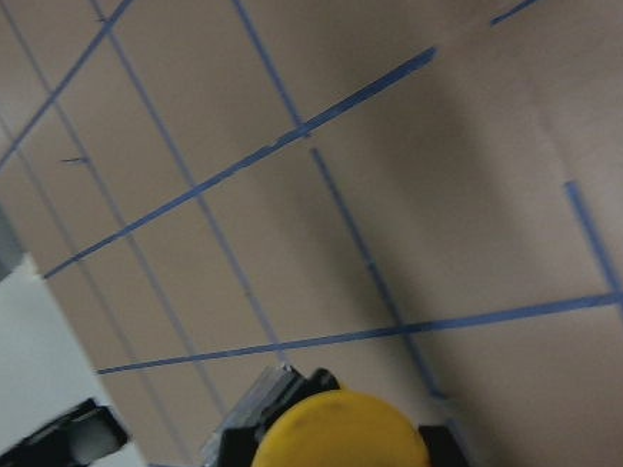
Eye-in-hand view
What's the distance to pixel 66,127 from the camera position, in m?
Looks like 1.025 m.
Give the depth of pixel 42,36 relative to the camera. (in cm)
It's 95.0 cm away.
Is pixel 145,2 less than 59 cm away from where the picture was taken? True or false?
false
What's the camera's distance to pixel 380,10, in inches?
Maybe 22.2 in.
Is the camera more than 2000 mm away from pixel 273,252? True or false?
false
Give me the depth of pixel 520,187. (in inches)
Around 21.8 in.
